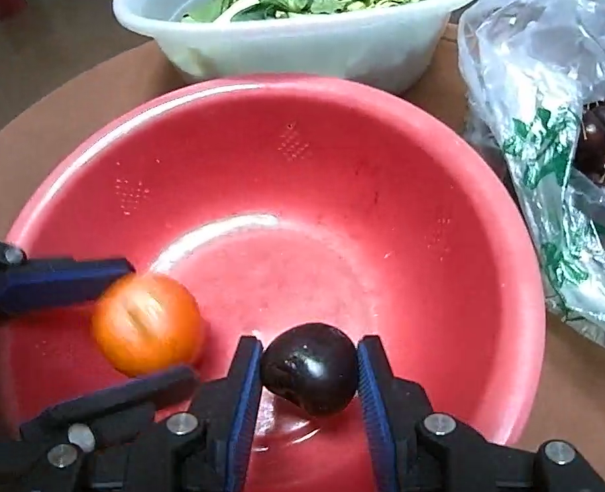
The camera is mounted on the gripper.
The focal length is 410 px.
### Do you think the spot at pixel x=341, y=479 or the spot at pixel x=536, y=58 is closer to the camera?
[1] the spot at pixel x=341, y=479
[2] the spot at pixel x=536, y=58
[1] the spot at pixel x=341, y=479

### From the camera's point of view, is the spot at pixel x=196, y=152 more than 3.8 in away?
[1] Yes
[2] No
[1] Yes

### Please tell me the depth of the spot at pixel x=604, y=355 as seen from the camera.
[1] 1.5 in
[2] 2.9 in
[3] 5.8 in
[3] 5.8 in

